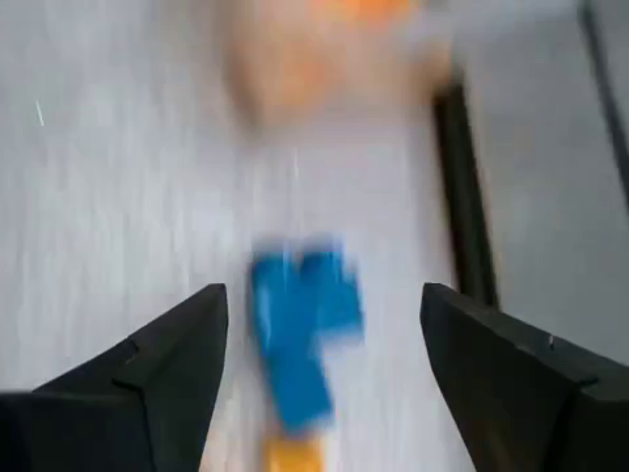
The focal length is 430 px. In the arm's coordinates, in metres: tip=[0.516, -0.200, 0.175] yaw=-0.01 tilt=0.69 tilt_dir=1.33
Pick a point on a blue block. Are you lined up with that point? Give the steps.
Blue block: at (303, 328)
Going straight down, the gripper lands at: (247, 346)
Gap right in the image ≈ 0.028 m
Gap up in the image ≈ 0.008 m
Image right, in the arm's axes = (cos(yaw), sin(yaw)) = (cos(-0.01), sin(-0.01)) = (1.000, -0.010)
Image up, in the arm's axes = (-sin(yaw), cos(yaw)) = (0.010, 1.000)
Move = gap right · image right + gap up · image up = 0.028 · (1.000, -0.010) + 0.008 · (0.010, 1.000) = (0.028, 0.008) m
Target = tip + move = (0.516, -0.200) + (0.028, 0.008) = (0.544, -0.192) m
Length of the move = √(0.028² + 0.008²) = 0.029 m
Lined up (within 0.02 m)? 0.029 ≥ 0.02, so no
